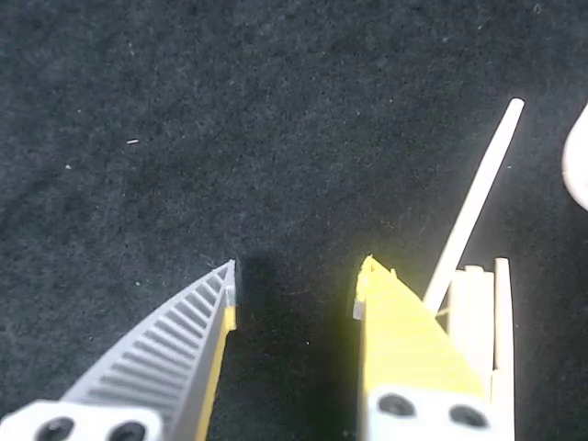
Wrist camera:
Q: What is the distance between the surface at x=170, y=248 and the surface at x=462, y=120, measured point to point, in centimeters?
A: 10.3 cm
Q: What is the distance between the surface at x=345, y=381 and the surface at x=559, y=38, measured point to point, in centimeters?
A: 13.5 cm
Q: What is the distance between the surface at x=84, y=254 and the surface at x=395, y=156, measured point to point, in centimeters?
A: 10.3 cm
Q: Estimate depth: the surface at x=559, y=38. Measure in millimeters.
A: 140 mm
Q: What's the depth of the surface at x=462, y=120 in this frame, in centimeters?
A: 13.8 cm
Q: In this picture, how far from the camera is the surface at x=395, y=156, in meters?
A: 0.136 m
